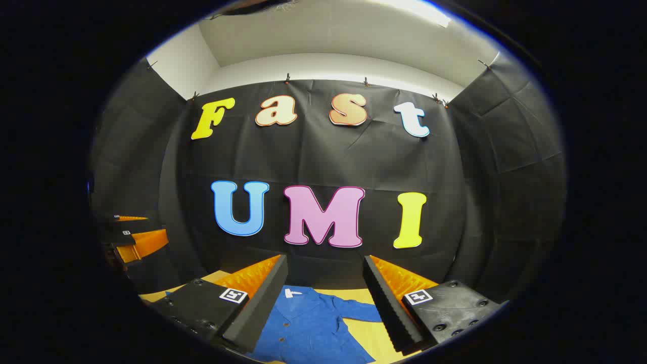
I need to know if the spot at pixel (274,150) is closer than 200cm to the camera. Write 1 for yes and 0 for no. 1
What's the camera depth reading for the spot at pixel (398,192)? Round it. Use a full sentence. The distance from the camera to the spot at pixel (398,192) comes out to 71cm.
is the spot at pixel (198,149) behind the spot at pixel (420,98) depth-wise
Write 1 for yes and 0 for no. 0
